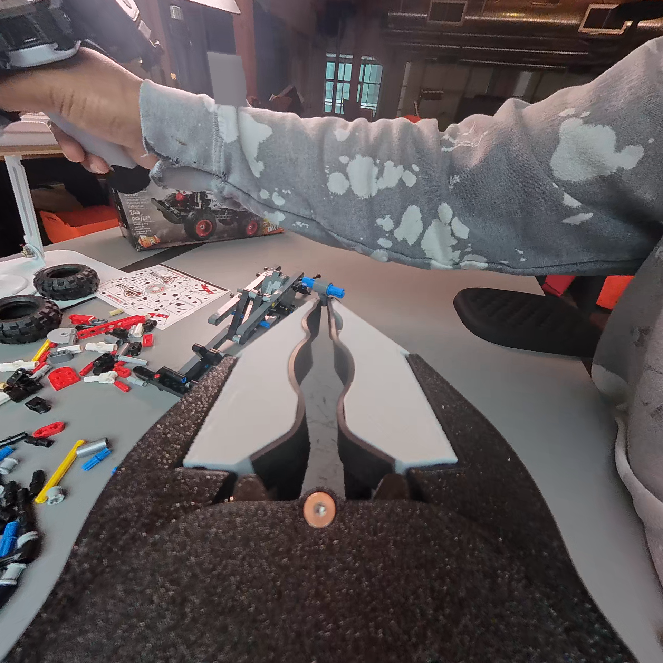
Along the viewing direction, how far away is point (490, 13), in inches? 163.0 inches.
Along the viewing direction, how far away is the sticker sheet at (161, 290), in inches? 14.2 inches.
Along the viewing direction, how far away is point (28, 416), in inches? 8.2 inches.
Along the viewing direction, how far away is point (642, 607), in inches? 6.1 inches.
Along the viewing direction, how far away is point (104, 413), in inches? 8.5 inches.
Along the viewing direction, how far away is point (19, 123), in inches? 10.2 inches.
